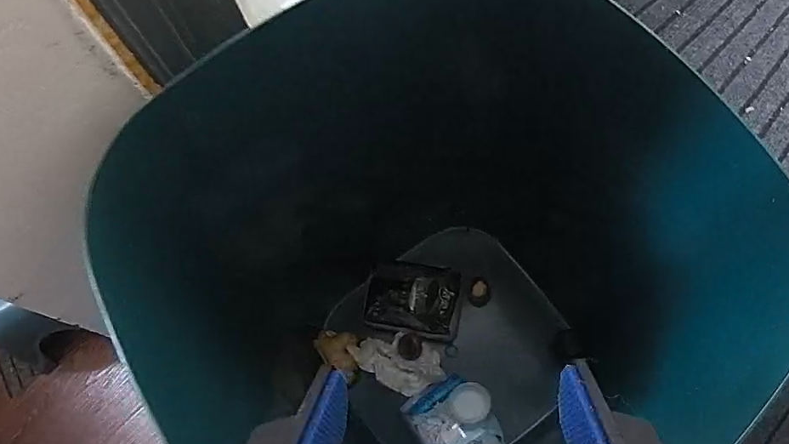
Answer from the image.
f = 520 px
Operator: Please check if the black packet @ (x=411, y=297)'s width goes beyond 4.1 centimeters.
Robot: yep
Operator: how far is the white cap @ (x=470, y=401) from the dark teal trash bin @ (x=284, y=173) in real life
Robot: 22.0 centimeters
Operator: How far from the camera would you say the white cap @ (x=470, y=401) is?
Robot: 37.9 centimeters
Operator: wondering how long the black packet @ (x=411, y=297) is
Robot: 7.6 centimeters
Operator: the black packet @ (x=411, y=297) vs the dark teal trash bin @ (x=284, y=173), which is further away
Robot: the black packet
